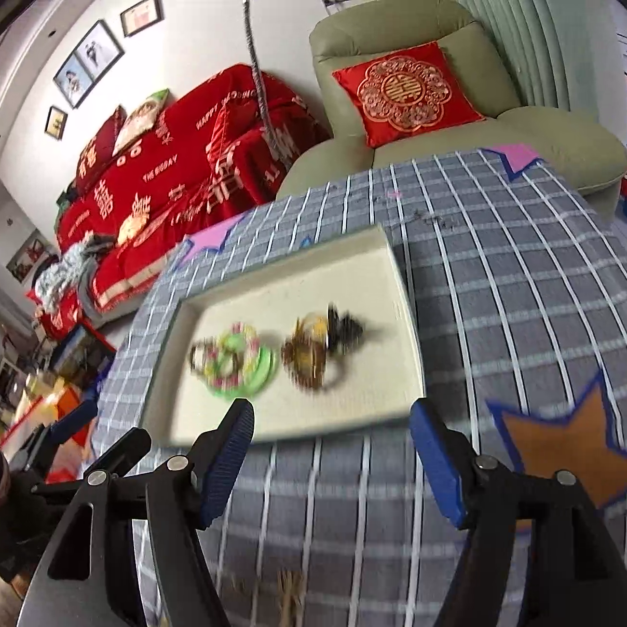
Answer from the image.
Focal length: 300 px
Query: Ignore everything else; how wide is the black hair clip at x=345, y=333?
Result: 0.030 m.
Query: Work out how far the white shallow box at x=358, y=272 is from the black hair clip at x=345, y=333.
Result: 0.091 m.
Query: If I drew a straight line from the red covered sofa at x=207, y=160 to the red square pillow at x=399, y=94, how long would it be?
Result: 1.055 m.
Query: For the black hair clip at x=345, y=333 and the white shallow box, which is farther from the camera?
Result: The white shallow box.
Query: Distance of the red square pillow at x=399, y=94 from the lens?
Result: 0.707 m.
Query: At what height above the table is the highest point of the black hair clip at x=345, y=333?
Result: 0.026 m.
